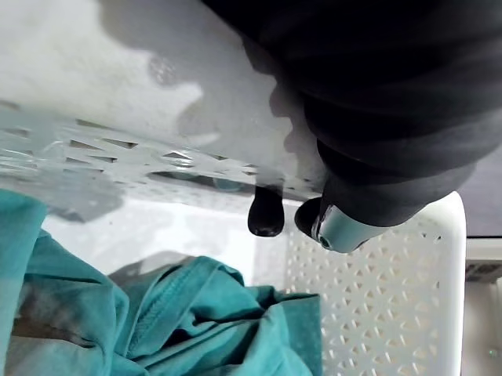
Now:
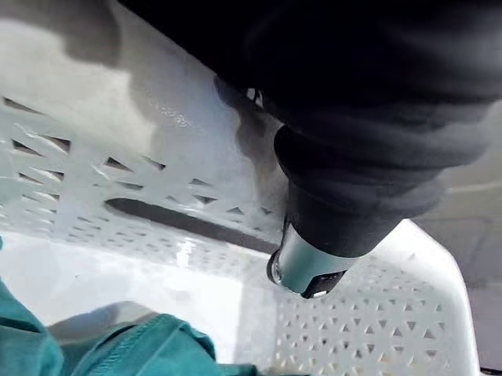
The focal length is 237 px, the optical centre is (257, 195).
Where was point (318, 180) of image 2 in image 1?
moved
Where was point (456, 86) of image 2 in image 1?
on the gripper
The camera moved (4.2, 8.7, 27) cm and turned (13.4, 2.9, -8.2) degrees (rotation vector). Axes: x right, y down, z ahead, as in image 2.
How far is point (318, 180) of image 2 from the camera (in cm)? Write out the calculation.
In image 1: it moved, so can't triangulate
Depth by eye ≈ 6.3 cm
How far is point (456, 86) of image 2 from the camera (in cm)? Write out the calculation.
In image 1: it moves with the camera, so can't triangulate
Depth by eye ≈ 4.2 cm
